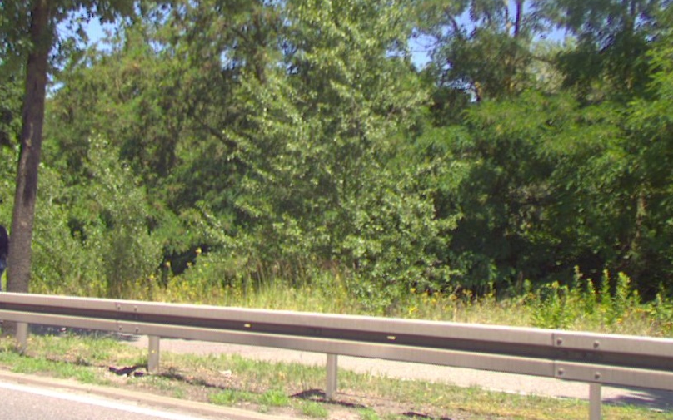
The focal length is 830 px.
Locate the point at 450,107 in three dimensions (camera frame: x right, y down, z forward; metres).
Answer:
(3.01, -2.75, 24.02)

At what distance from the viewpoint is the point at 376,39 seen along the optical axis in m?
15.5

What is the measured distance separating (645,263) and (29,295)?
608 inches

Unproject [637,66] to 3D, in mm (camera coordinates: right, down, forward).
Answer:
(6038, -2867, 18748)

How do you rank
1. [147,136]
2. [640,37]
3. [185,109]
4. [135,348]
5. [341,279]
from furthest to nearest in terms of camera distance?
[147,136], [185,109], [640,37], [341,279], [135,348]

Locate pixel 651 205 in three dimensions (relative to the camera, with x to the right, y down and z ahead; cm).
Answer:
(705, -8, 2094)

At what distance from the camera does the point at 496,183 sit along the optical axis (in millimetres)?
19537

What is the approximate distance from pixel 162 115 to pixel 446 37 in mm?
8648

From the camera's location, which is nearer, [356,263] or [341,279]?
[341,279]

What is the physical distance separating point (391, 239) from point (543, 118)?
12.5 feet

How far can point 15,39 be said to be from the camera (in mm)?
9720

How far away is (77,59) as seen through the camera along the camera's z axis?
13.2 metres

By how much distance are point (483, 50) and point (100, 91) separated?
11.9 meters

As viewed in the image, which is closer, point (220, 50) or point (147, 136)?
point (220, 50)

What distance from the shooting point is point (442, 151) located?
19448 millimetres

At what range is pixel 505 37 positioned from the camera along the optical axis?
72.8ft

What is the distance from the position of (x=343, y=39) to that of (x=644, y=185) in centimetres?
687

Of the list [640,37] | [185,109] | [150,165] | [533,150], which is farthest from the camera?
[150,165]

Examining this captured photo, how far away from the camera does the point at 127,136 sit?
2761cm

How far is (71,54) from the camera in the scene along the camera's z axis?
13.1 m

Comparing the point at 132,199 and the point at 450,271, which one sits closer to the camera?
the point at 132,199

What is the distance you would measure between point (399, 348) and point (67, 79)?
9.18 m

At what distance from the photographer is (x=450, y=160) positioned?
20225 mm
